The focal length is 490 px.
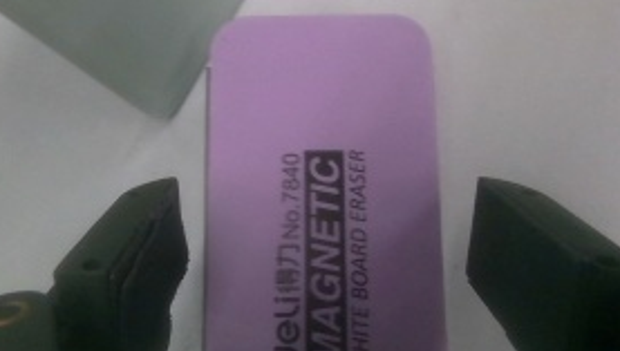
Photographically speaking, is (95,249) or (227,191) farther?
(227,191)

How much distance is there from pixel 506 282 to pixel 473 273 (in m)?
0.012

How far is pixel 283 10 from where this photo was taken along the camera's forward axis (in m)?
0.142

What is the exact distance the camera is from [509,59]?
144mm

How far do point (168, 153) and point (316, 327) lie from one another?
0.210ft

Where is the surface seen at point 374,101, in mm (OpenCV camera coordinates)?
(14, -17, 111)

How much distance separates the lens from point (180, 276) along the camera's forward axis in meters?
0.093

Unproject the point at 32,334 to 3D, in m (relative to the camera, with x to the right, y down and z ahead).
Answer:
(-0.034, 0.020, 0.058)

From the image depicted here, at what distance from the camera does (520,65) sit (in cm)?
14.4

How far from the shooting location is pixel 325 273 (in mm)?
104

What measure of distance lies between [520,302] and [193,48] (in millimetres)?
101

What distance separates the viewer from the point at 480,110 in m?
0.141

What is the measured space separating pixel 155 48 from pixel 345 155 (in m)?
0.056

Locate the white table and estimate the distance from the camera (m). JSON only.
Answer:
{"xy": [587, 48], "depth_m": 0.146}

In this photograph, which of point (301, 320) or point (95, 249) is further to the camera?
point (301, 320)

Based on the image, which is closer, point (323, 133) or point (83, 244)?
point (83, 244)

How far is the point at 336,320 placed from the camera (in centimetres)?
10.3

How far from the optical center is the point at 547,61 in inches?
5.69
